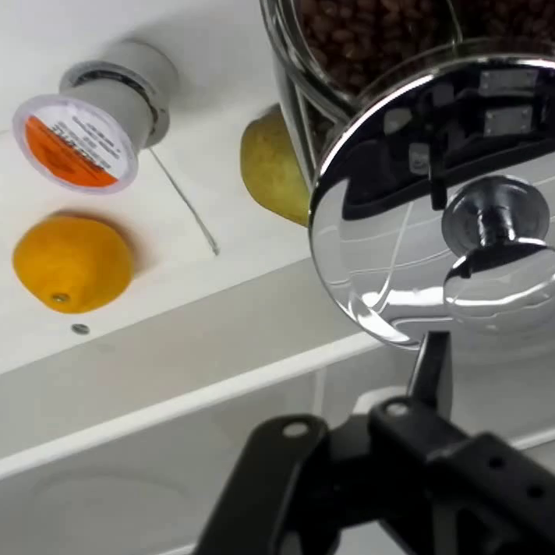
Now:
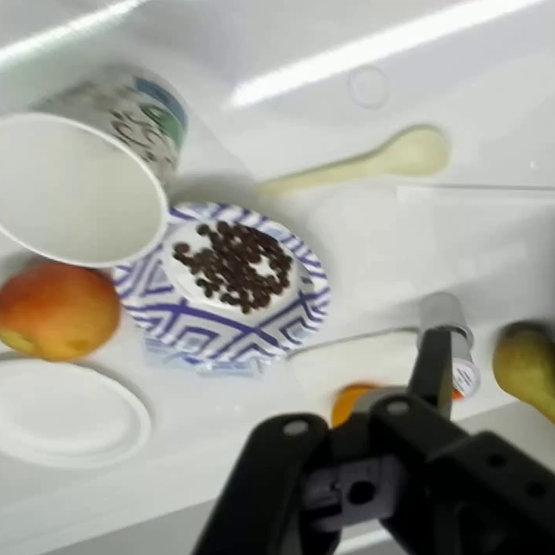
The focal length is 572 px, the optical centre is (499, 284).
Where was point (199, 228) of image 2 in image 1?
out of view
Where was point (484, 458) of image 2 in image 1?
on the gripper
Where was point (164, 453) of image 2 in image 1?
out of view
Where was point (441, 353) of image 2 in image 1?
on the gripper
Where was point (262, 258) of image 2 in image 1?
out of view
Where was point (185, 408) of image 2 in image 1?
out of view
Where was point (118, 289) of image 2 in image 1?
out of view
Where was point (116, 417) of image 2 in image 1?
out of view
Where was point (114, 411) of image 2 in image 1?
out of view
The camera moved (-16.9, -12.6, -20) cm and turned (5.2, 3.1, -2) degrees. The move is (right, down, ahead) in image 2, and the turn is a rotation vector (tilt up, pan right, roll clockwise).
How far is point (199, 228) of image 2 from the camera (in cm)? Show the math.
In image 1: out of view, so can't triangulate
Estimated depth ~ 43.9 cm
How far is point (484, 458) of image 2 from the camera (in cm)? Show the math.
In image 1: it moves with the camera, so can't triangulate
Estimated depth ~ 9.2 cm
